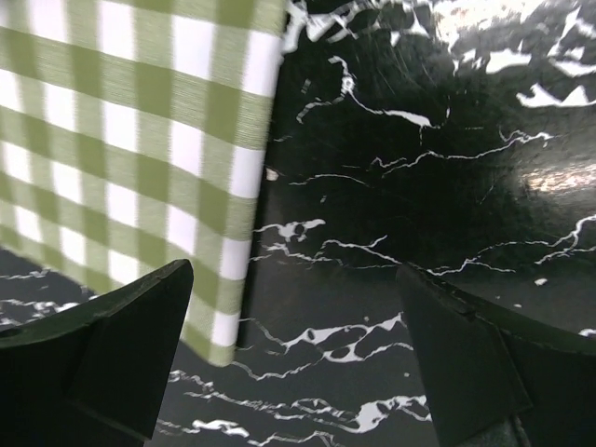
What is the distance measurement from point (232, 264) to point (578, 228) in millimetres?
162

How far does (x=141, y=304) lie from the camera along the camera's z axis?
103 mm

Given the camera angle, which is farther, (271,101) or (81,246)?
(81,246)

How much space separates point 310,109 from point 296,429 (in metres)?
0.211

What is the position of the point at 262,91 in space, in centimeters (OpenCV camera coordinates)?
(-1.7, -6.3, 16.8)

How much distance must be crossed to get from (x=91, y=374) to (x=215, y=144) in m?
0.129

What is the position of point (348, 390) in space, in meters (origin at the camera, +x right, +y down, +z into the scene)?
(0.030, 0.099, 0.219)

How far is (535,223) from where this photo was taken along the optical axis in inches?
5.87

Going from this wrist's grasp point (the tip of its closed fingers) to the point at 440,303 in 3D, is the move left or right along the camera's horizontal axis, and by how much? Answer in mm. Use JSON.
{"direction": "right", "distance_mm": 45}

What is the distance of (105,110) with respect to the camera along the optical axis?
0.689 ft

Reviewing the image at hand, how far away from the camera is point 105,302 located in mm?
97

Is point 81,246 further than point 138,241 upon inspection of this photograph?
Yes

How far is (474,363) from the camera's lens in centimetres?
9.0

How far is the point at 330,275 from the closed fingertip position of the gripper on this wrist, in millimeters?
50

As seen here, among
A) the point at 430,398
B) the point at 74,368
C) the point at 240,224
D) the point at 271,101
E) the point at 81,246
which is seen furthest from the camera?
the point at 81,246

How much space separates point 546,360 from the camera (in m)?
0.064

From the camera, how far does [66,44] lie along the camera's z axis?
0.204m

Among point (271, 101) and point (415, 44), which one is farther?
point (271, 101)

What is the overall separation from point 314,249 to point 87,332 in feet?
0.419

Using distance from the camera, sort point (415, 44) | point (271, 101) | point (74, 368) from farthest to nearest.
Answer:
point (271, 101) → point (415, 44) → point (74, 368)

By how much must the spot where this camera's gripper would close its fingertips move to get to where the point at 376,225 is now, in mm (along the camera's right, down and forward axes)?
(39, -20, 26)

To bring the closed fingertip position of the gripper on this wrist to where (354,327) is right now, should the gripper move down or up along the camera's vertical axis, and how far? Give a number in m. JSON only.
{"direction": "down", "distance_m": 0.036}

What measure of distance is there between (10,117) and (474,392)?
0.306 m

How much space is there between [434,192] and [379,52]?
0.063 meters

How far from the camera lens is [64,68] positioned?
21.0 cm

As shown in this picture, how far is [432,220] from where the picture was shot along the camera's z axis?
16.4 cm

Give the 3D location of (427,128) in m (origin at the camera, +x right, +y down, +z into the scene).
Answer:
(0.054, -0.041, 0.152)
